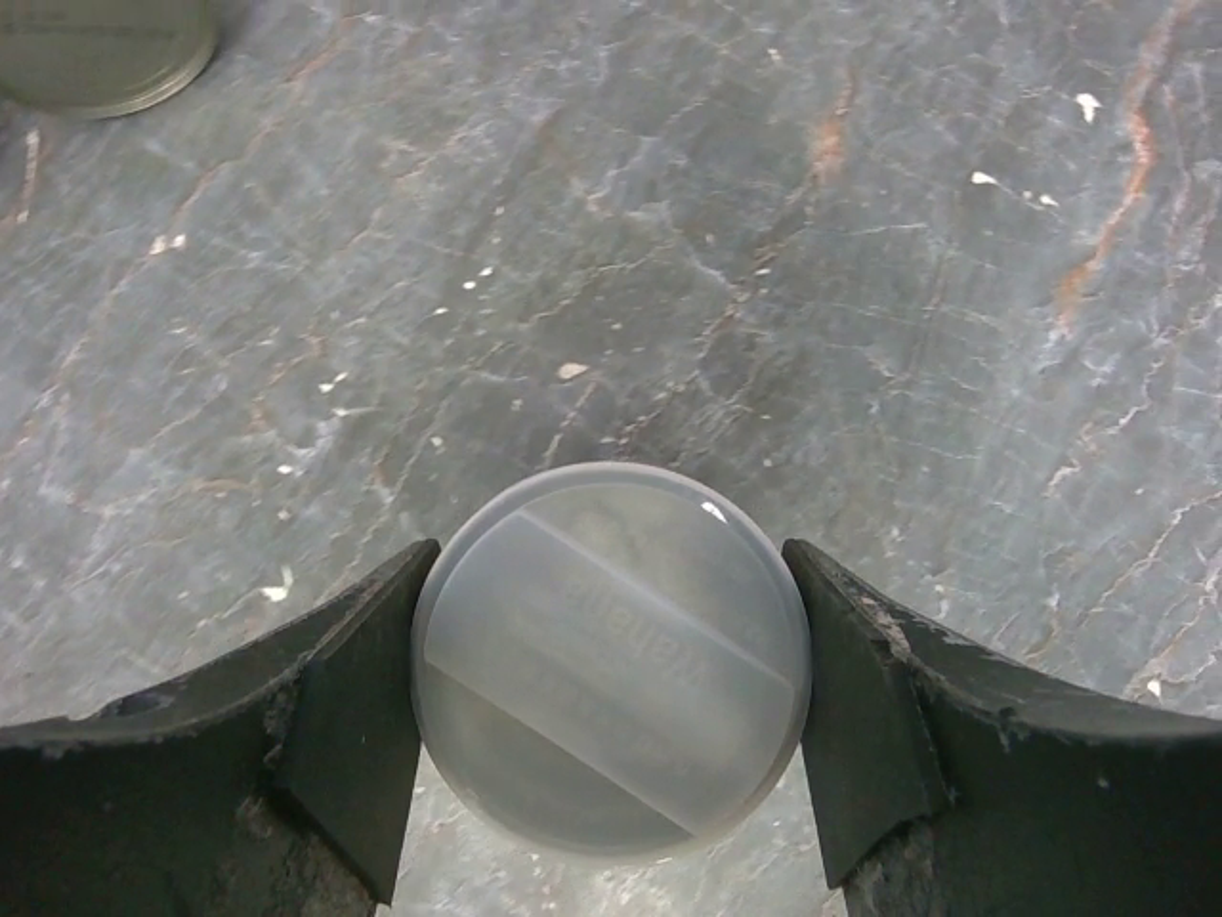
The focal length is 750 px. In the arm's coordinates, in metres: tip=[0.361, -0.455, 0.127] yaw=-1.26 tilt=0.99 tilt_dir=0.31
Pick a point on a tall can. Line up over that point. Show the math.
Tall can: at (83, 58)
Where the gripper would land: (611, 553)
Offset right in the image ≈ -0.166 m
Offset up in the image ≈ 0.155 m
Image right, in the arm's axes = (cos(yaw), sin(yaw)) = (cos(-1.26), sin(-1.26)) = (0.306, -0.952)
Image up, in the arm's axes = (-sin(yaw), cos(yaw)) = (0.952, 0.306)
Move = offset right × image right + offset up × image up = -0.166 × (0.306, -0.952) + 0.155 × (0.952, 0.306) = (0.097, 0.205) m
New position = tip + move = (0.361, -0.455) + (0.097, 0.205) = (0.458, -0.250) m
Length of the move = √(0.097² + 0.205²) = 0.227 m
Lined up already (within 0.02 m)? 0.227 ≥ 0.02, so no
